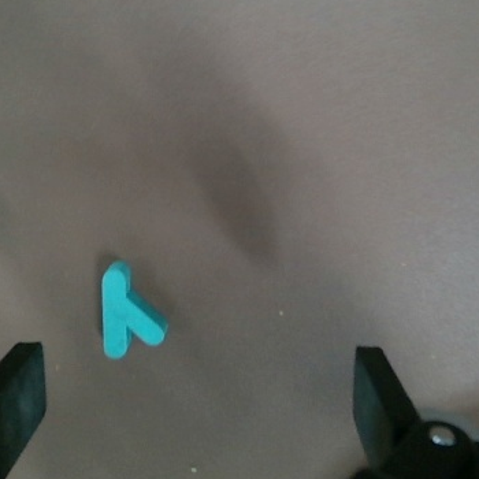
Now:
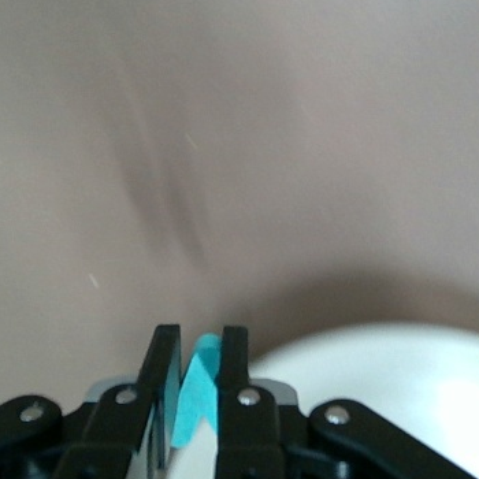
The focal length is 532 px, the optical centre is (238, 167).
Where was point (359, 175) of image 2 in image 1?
[464, 319]
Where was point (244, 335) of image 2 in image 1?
on the gripper
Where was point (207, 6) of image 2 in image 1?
[280, 178]
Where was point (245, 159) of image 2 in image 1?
[344, 325]
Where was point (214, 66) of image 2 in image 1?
[296, 238]
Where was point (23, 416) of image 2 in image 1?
on the gripper
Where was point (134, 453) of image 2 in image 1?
on the gripper
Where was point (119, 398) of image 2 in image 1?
on the gripper
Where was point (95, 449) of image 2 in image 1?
on the gripper
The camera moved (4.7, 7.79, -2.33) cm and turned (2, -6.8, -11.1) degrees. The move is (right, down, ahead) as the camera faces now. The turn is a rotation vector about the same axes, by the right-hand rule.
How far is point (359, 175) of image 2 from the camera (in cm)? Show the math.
In image 1: (464, 319)
Lens distortion: small
Without the rotation = (464, 319) rotated by (-2, 6.8, 11.1) degrees = (507, 399)
Shift in y = 399 - 175 = 224 px
Pixels from centre = 399 - 167 = 232 px
Depth = (focal length * move down - pixels from centre * move ahead) / shift = (532 * 7.79 - 232 * (-2.33)) / 224 = (4144.28 - (-540.56)) / 224 = 4684.84 / 224 = 20.9 cm
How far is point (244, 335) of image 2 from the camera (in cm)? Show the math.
In image 1: it moves with the camera, so can't triangulate
Depth by eye ~ 15.1 cm
